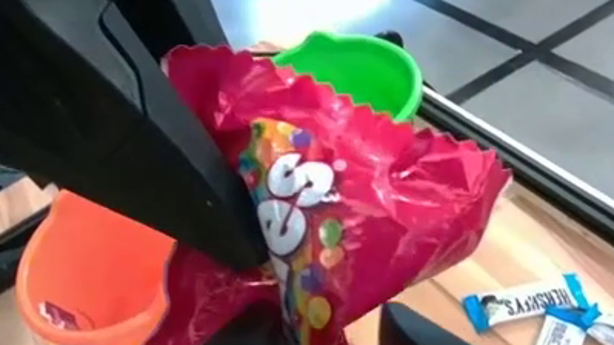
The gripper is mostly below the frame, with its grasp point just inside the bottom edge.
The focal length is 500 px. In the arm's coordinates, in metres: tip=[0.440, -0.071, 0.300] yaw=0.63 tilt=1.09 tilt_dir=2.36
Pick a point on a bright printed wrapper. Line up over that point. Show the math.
Bright printed wrapper: pixel (376, 193)
Going straight down, the gripper lands at: (339, 331)
Gap right in the picture ≈ 0.014 m
Gap up in the picture ≈ 0.005 m
Picture right, in the arm's axes = (cos(yaw), sin(yaw)) = (cos(0.63), sin(0.63)) = (0.808, 0.589)
Picture up, in the arm's axes = (-sin(yaw), cos(yaw)) = (-0.589, 0.808)
Move = gap right × picture right + gap up × picture up = 0.014 × (0.808, 0.589) + 0.005 × (-0.589, 0.808) = (0.008, 0.012) m
New position = tip + move = (0.440, -0.071) + (0.008, 0.012) = (0.448, -0.059) m
Distance to move = √(0.008² + 0.012²) = 0.014 m
Lined up to begin with (within 0.02 m)? 0.014 < 0.02, so yes
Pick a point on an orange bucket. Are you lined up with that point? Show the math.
Orange bucket: pixel (96, 256)
Going straight down, the gripper lands at: (339, 331)
Gap right in the picture ≈ -0.251 m
Gap up in the picture ≈ 0.229 m
Picture right, in the arm's axes = (cos(yaw), sin(yaw)) = (cos(0.63), sin(0.63)) = (0.808, 0.589)
Picture up, in the arm's axes = (-sin(yaw), cos(yaw)) = (-0.589, 0.808)
Move = gap right × picture right + gap up × picture up = -0.251 × (0.808, 0.589) + 0.229 × (-0.589, 0.808) = (-0.338, 0.037) m
New position = tip + move = (0.440, -0.071) + (-0.338, 0.037) = (0.102, -0.034) m
Distance to move = √((-0.338)² + 0.037²) = 0.340 m
Lined up (within 0.02 m)? 0.340 ≥ 0.02, so no
